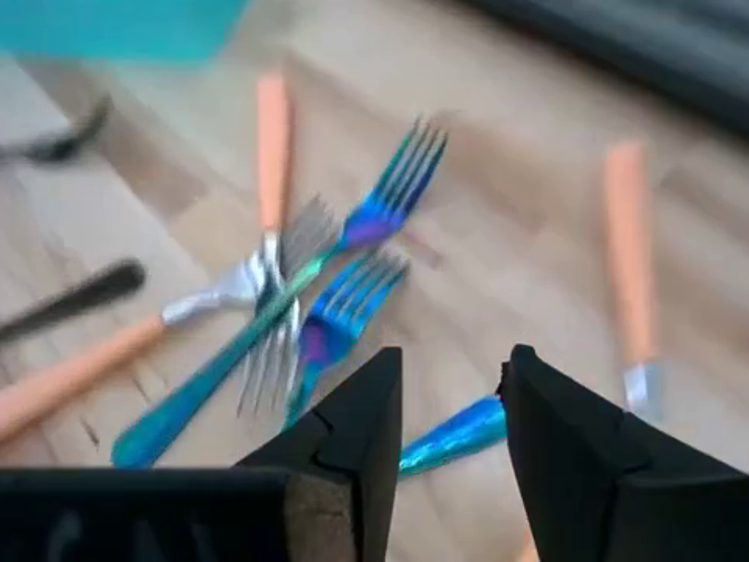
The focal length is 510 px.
Q: Right or left: which way to slide the gripper toward the orange-handled fork at (x=41, y=392)?
A: left
Q: What's the vertical misalignment between the gripper heading and the orange-handled fork at (x=41, y=392), seen in the wrist cam? Report lengths in cm.
A: down 7.1
Q: Suppose you drive the end effector forward by 20 cm. Would you still come up short of the orange-handled fork at (x=41, y=392)? Yes or no?
A: No
